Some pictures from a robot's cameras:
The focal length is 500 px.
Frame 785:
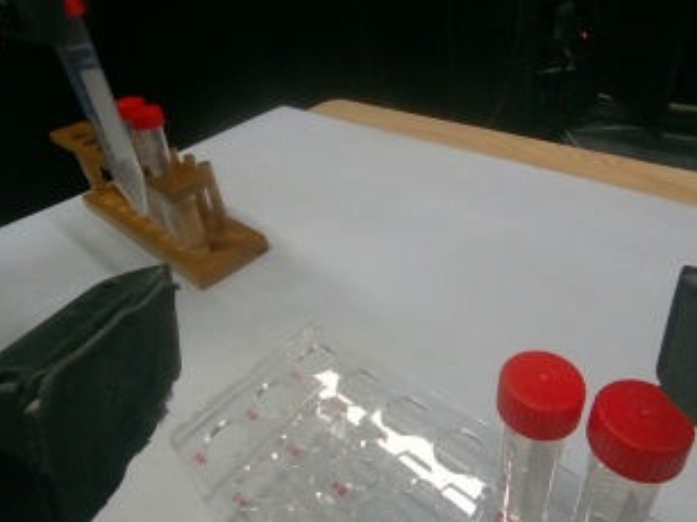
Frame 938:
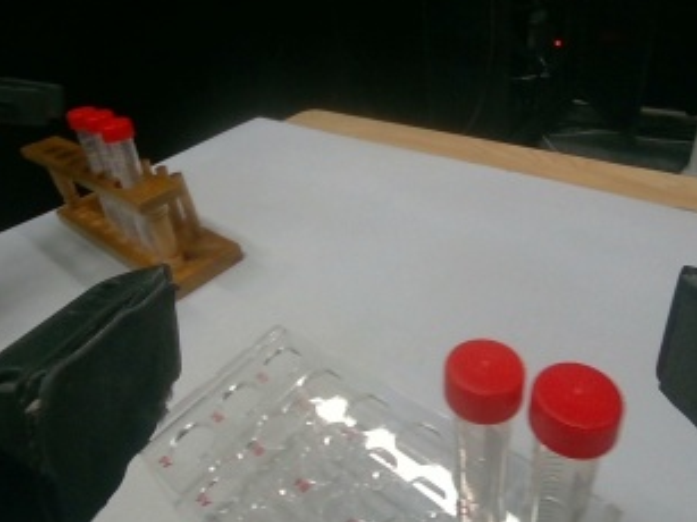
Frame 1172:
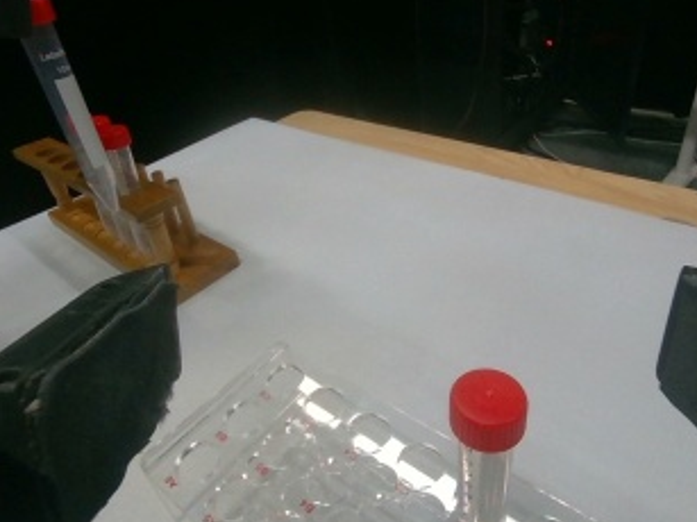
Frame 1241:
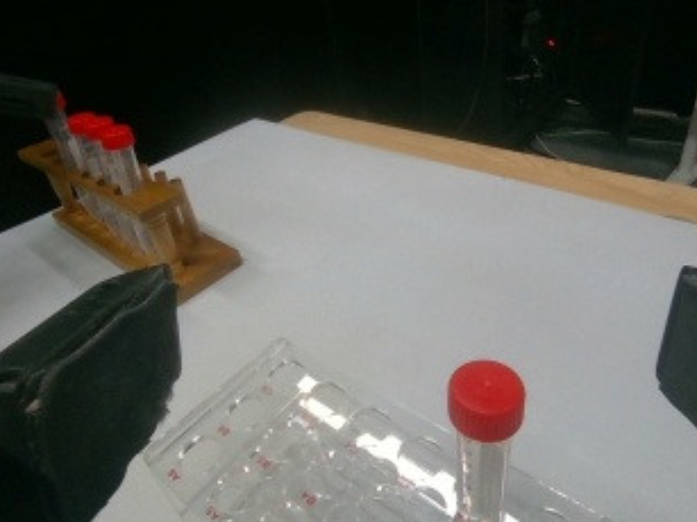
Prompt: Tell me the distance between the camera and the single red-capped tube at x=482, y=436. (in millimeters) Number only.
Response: 130

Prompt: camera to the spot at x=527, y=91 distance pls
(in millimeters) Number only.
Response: 1815

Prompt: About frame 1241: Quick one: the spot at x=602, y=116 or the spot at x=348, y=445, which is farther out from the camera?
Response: spot at x=602, y=116

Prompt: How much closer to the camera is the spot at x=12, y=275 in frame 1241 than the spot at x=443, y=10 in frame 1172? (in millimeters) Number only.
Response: 1046

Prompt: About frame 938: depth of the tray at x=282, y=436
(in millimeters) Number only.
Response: 186

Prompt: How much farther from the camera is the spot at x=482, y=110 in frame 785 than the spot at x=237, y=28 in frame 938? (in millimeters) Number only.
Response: 339

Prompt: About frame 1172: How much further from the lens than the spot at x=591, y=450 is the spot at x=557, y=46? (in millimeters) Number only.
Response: 1703

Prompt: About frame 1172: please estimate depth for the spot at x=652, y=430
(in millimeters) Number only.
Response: 249

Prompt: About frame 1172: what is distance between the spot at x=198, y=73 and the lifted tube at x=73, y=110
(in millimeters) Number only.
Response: 1114

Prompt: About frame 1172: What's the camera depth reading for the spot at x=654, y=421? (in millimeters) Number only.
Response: 253

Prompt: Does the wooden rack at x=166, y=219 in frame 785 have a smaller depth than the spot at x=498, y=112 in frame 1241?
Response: yes

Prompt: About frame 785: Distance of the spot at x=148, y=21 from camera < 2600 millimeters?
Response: yes

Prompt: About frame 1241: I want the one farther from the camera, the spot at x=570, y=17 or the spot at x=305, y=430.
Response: spot at x=570, y=17

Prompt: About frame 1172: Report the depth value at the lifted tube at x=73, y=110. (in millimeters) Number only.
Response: 271

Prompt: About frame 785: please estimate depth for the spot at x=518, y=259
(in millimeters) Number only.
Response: 358

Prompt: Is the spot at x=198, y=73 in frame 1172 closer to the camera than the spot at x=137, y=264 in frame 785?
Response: no

